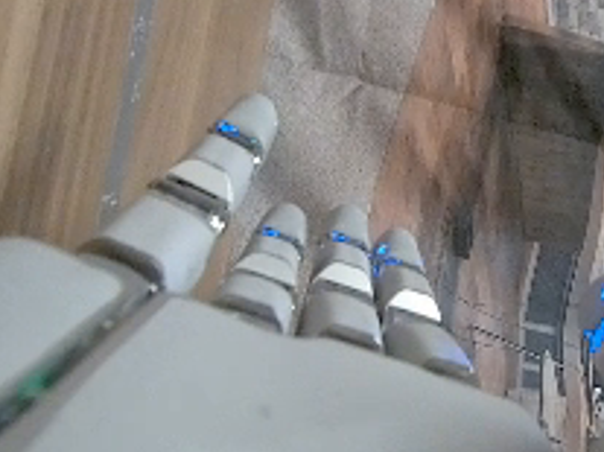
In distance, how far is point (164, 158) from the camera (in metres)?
0.335

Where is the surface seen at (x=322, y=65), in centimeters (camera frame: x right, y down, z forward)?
(2.1, -12.6, 55.3)

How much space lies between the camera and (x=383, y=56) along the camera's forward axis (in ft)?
1.804

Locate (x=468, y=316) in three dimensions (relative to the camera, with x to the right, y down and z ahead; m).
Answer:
(0.142, 0.071, 0.536)

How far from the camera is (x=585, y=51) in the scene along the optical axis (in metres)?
0.529

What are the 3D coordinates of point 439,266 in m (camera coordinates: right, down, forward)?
(0.119, 0.032, 0.545)

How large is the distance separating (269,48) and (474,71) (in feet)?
0.569

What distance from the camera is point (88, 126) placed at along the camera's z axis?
245 millimetres

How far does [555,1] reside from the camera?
0.534m

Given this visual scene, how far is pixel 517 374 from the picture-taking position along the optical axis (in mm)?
525

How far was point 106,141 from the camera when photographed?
0.264 metres

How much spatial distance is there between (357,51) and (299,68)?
2.00 inches

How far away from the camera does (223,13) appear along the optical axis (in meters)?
0.387

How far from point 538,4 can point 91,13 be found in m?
0.426

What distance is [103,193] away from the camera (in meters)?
0.271
